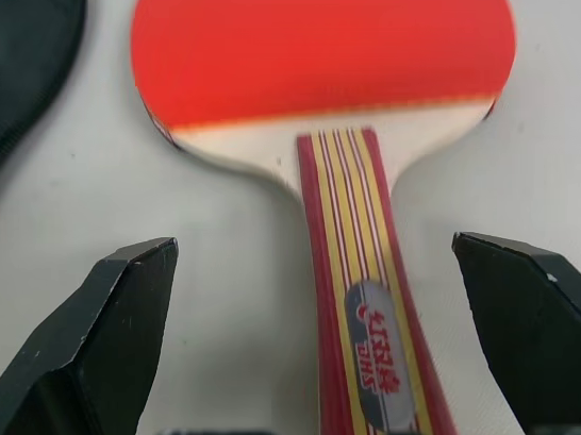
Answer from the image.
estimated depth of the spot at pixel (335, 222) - 12 cm
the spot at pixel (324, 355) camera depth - 10 cm
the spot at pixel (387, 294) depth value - 11 cm
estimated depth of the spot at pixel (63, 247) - 14 cm
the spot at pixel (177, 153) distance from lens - 15 cm
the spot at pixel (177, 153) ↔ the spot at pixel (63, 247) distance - 5 cm
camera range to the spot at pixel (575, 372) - 7 cm
